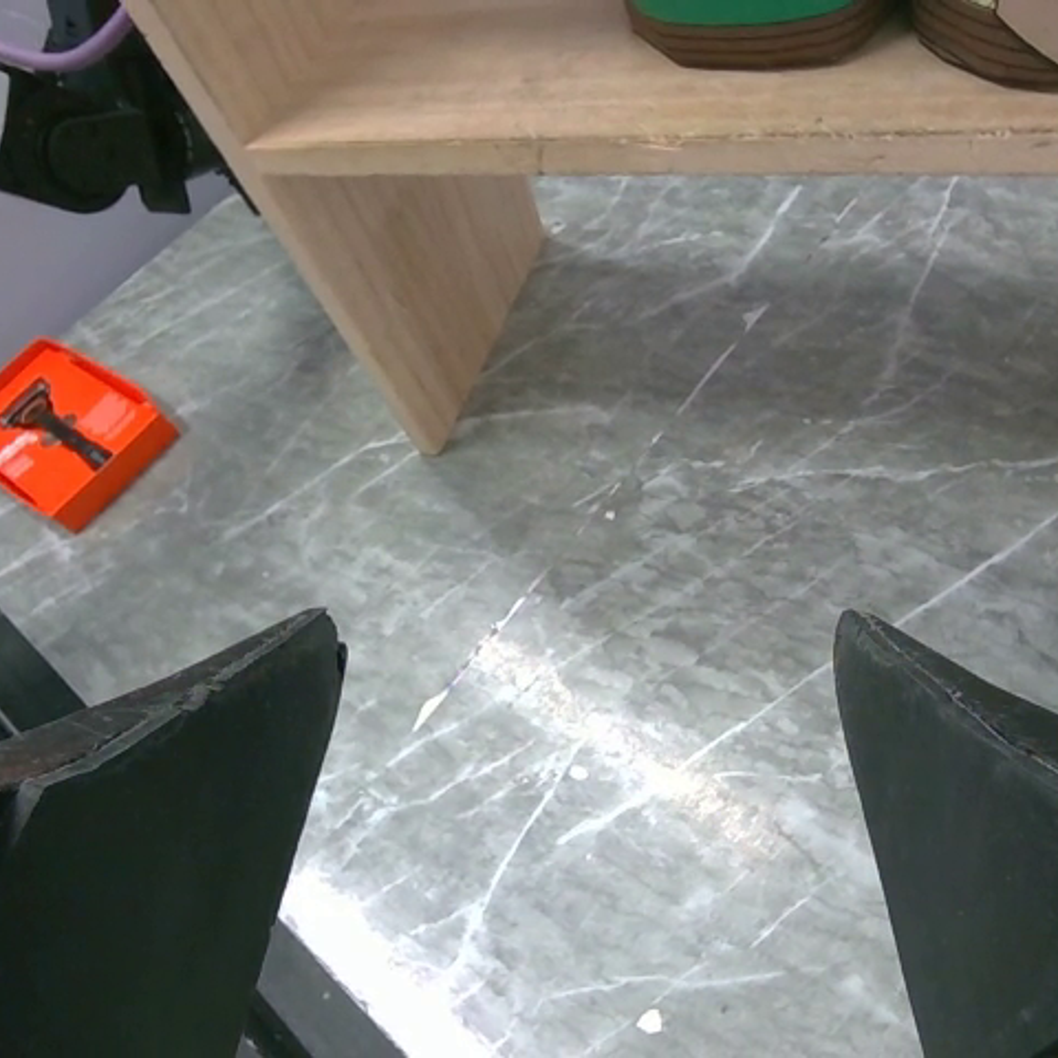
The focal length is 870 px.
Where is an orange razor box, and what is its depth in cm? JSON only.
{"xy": [60, 430], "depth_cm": 60.9}
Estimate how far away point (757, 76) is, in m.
0.30
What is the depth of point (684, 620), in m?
0.43
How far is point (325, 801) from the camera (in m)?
0.42
